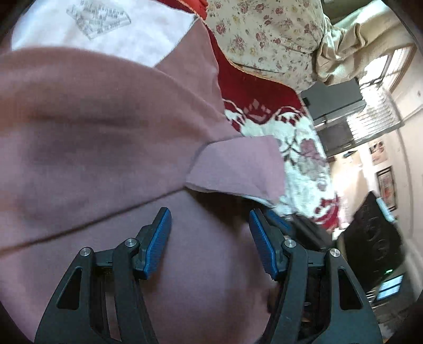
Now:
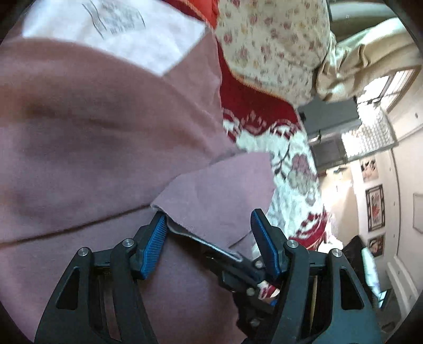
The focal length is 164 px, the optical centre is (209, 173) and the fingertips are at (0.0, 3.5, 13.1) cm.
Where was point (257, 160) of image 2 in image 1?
[263, 146]
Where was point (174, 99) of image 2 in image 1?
[171, 90]
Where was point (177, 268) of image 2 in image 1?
[182, 266]
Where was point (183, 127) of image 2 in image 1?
[184, 119]
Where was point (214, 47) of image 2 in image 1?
[206, 37]
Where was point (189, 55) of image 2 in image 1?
[180, 46]
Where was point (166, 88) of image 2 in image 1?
[161, 80]
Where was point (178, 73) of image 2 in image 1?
[171, 65]
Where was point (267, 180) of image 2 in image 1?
[275, 168]
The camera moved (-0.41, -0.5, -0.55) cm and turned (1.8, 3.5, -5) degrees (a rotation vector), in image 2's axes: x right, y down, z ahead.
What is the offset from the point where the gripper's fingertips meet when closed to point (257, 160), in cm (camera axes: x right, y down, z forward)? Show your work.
Same point in image 1: (263, 146)
Lens distortion: small
With the camera's turn undone = (263, 146) rotated by (-1.8, -3.5, 5) degrees = (254, 156)
Disparity in y = 156 - 160 = -4 px, too small to triangulate
Depth by eye ≈ 25.3 cm
Right of the camera ≈ 7.7 cm
Down from the camera ≈ -2.0 cm
From the fingertips = (right, down, depth) - fingertips = (7.7, -2.0, 25.3) - (0.0, 3.5, 13.1) = (7.7, -5.5, 12.2) cm
Is that point where the fingertips would close? no
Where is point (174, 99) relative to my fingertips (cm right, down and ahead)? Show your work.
Same point in image 1: (171, 90)
Lens distortion: too large to triangulate
Depth by eye ≈ 13.6 cm
Right of the camera ≈ -3.2 cm
Down from the camera ≈ -6.8 cm
From the fingertips = (right, down, depth) - fingertips = (-3.2, -6.8, 13.6) - (0.0, 3.5, 13.1) = (-3.2, -10.3, 0.5) cm
Is that point where the fingertips would close? no
